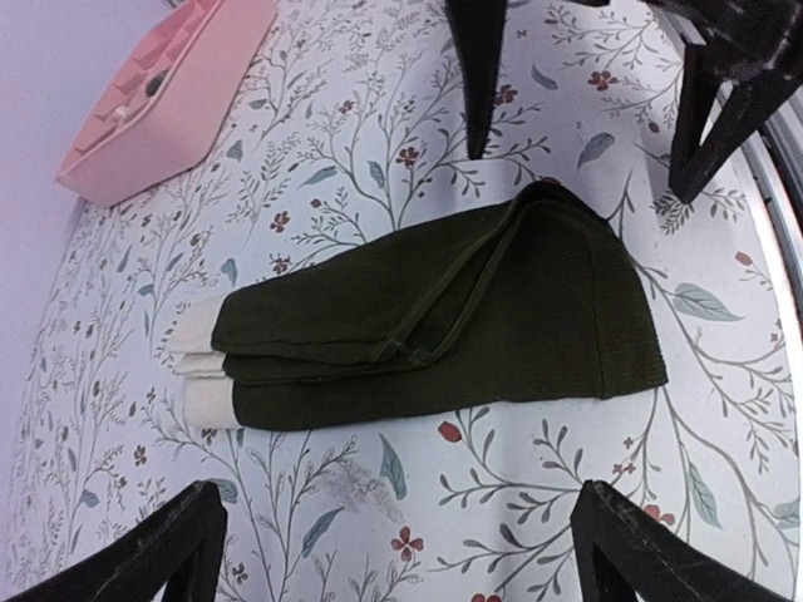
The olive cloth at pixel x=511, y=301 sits 11.2 centimeters from the gripper's fingertips.
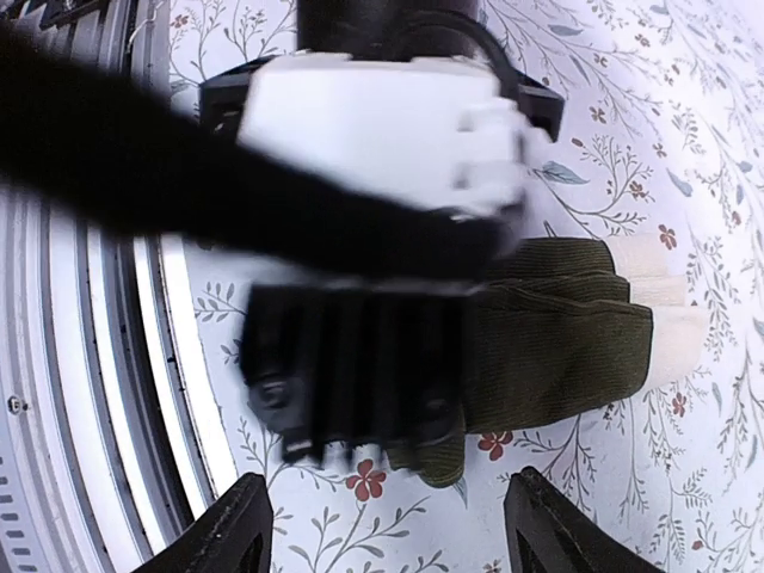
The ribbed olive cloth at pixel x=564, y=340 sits 11.6 centimeters from the gripper's fingertips.
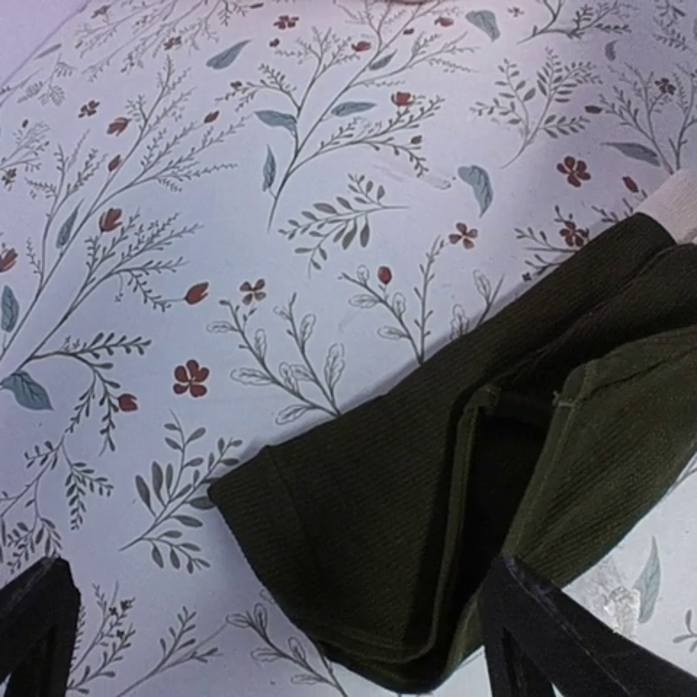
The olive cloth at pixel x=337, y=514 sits 7.5 centimeters from the gripper's fingertips.
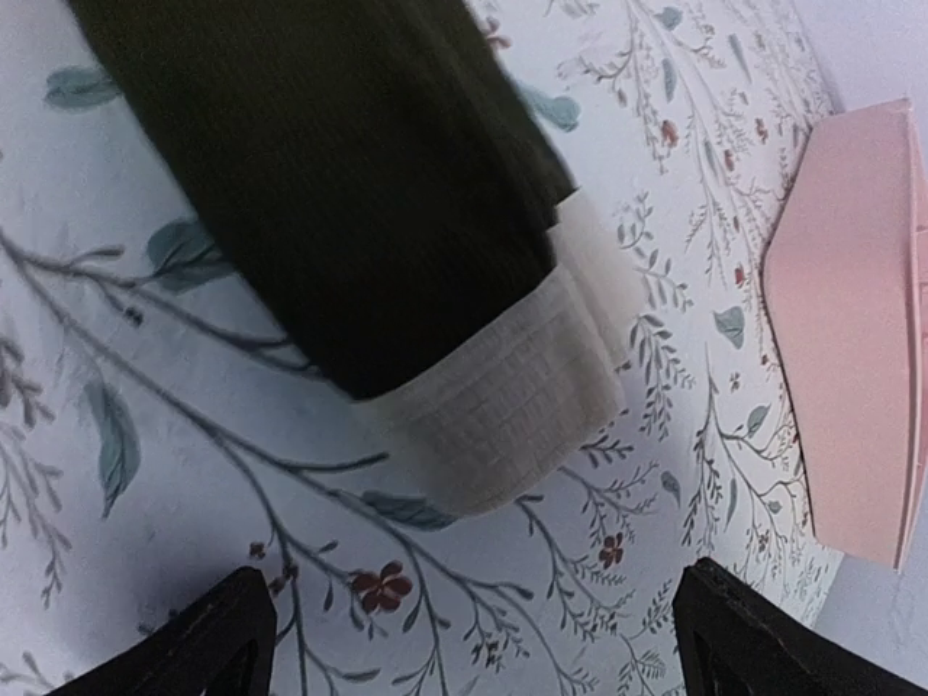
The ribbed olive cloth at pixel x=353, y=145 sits 9.0 centimeters from the gripper's fingertips.
